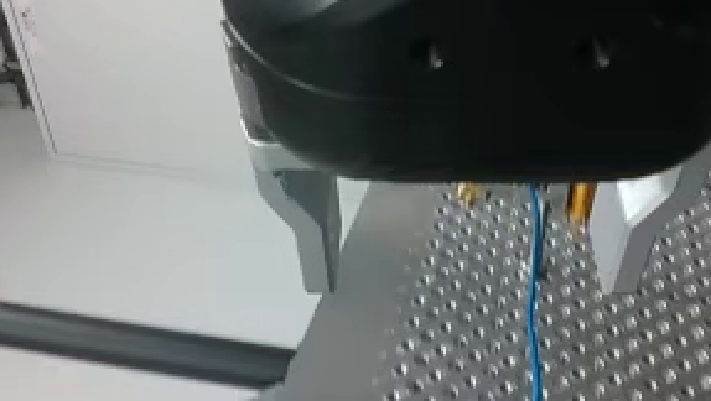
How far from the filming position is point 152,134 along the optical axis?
1.766 m

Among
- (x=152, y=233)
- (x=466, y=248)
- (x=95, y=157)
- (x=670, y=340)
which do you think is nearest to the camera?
(x=670, y=340)

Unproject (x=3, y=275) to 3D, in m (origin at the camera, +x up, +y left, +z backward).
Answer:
(-0.151, 0.692, -1.545)

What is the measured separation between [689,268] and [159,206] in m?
1.399

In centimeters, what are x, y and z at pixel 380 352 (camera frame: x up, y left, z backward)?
(-8.9, -1.4, -43.7)

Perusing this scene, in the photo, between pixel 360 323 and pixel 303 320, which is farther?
pixel 303 320

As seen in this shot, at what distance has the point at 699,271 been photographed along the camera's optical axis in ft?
1.617

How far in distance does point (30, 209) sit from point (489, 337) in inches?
59.25

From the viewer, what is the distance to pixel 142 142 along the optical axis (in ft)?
5.860

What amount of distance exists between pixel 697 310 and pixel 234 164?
1.390 m

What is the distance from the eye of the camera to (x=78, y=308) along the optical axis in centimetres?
146.8

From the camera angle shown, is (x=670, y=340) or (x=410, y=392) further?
(x=670, y=340)

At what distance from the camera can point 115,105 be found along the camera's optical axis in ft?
5.729

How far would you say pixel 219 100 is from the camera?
1.661 metres

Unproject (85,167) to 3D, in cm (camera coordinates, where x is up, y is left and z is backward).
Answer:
(7.8, 64.2, -186.4)

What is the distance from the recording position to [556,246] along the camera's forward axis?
0.517m

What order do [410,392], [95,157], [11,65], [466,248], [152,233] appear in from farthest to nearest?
[11,65]
[95,157]
[152,233]
[466,248]
[410,392]

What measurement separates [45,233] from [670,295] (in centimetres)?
145.5

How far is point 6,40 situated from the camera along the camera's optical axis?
199.1cm

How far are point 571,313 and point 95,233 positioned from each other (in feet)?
4.490

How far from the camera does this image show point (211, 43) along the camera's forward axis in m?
1.584

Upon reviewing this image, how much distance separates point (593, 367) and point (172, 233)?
4.356 feet
